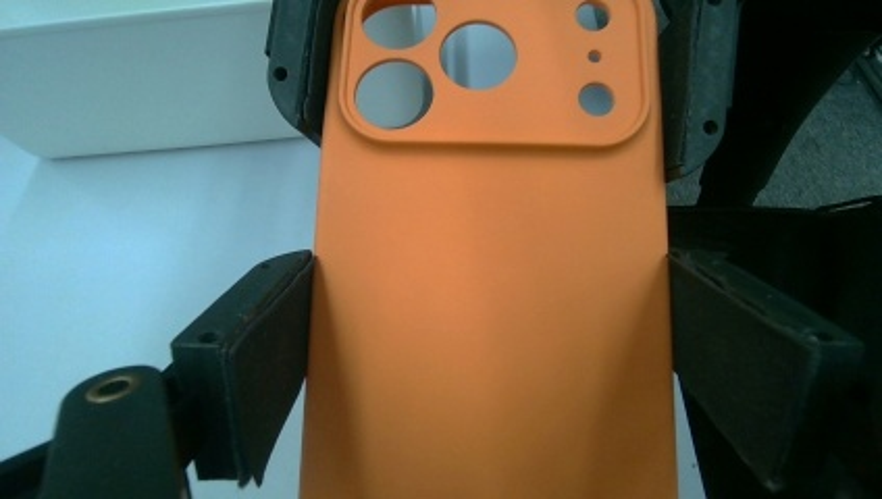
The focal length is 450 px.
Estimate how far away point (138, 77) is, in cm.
23.4
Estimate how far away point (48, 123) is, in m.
0.26
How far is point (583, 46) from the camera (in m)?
0.10
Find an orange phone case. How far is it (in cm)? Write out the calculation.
Pixel: (487, 379)
Opposite edges: (317, 249), (666, 249)
Size in pixels = 666 − 317 = 349 px
True size ≈ 6.8 cm
Depth = focal length × true size / size in pixels = 450 × 6.8 / 349 = 8.8 cm
